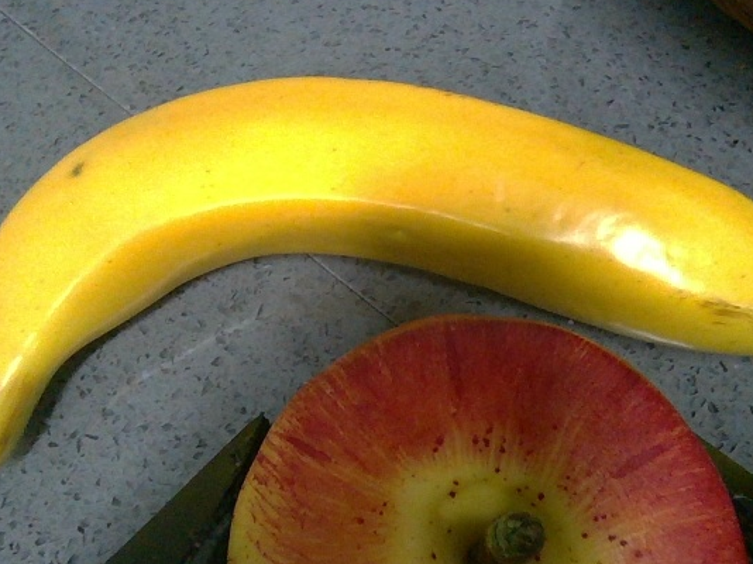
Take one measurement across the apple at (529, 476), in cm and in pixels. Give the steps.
True size ≈ 5.6 cm
Endpoints: (247, 476), (719, 476)
Size in pixels = 719 - 247 = 472 px
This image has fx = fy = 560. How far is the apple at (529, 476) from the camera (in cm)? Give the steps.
Distance = focal length · true size / size in pixels = 560 · 5.6 / 472 = 6.6 cm
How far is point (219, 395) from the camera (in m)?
0.14
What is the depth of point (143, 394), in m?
0.14
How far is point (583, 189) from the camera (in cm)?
11.0
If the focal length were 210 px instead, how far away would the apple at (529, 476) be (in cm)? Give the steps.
Distance = focal length · true size / size in pixels = 210 · 5.6 / 472 = 2.5 cm
